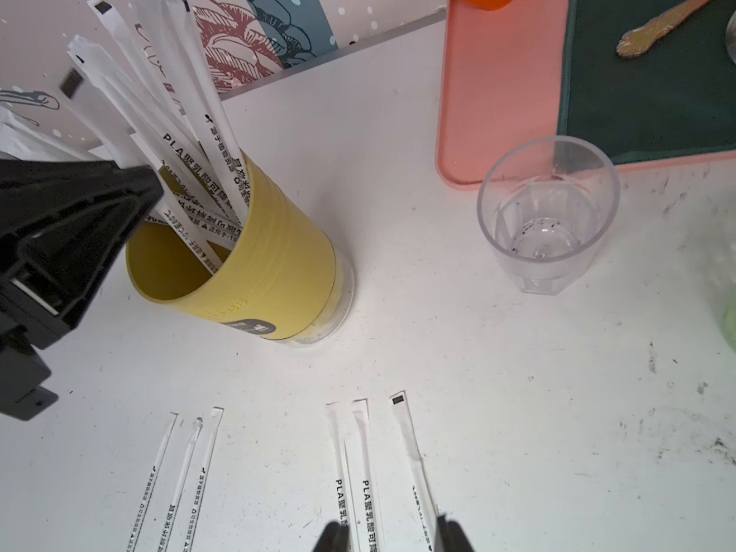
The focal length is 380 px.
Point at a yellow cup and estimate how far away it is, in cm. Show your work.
Pixel: (279, 291)
Opposite edges: (198, 317), (303, 213)
Size in pixels = sqrt((303 - 198)^2 + (317 - 213)^2) = 148 px
True size ≈ 10.6 cm
Depth = focal length * true size / size in pixels = 380 * 10.6 / 148 = 27.2 cm
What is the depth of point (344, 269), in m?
0.36
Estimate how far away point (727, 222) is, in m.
0.28
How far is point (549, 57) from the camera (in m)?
0.36
